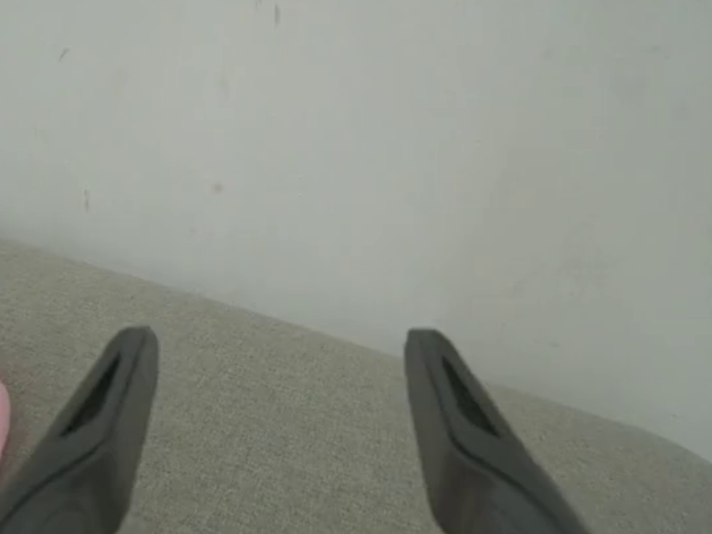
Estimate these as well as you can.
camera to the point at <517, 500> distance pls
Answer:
0.075 meters
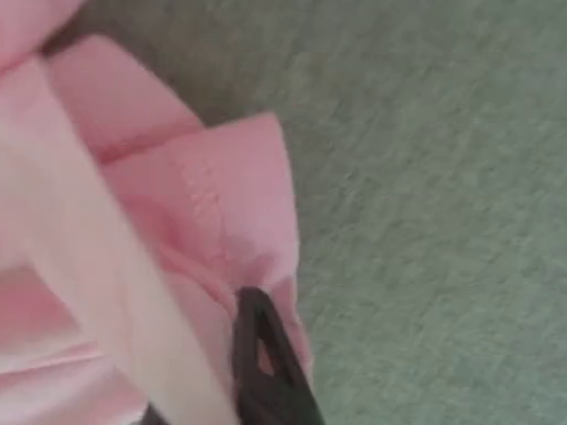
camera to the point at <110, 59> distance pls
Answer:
0.095 meters
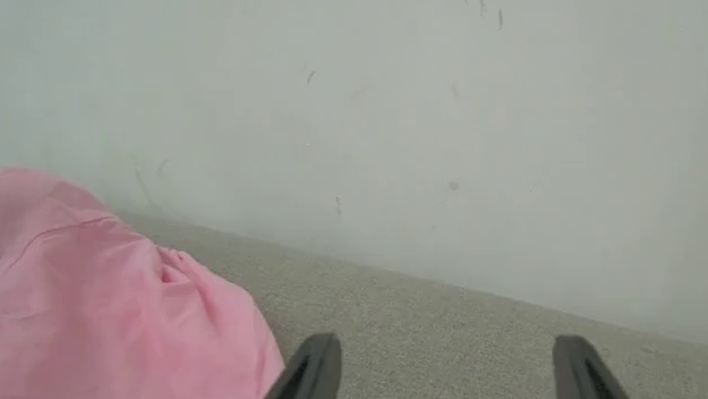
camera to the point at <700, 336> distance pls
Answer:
0.479 meters
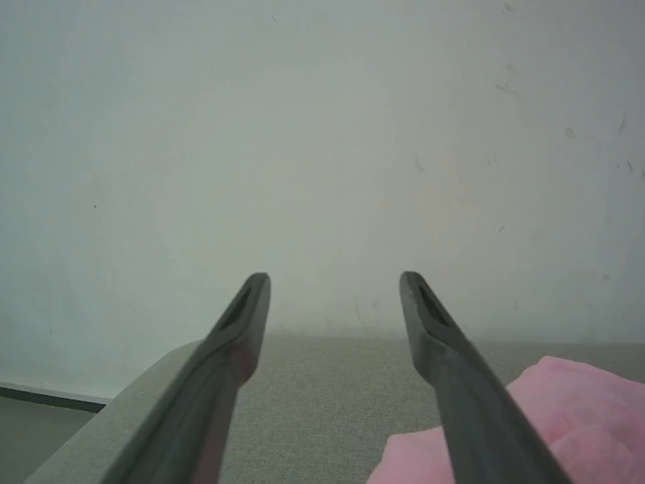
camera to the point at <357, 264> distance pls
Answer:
0.556 meters
